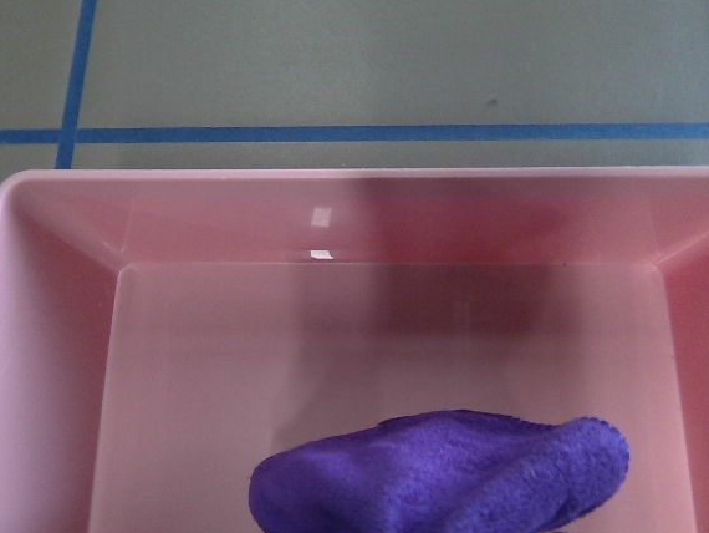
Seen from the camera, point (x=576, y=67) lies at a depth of 35.9 cm.
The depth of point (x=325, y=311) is 31.7 cm.
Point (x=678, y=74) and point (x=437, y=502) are 30.7 cm apart.
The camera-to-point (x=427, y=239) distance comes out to 29.3 cm.
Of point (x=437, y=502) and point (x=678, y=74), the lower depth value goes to point (x=437, y=502).
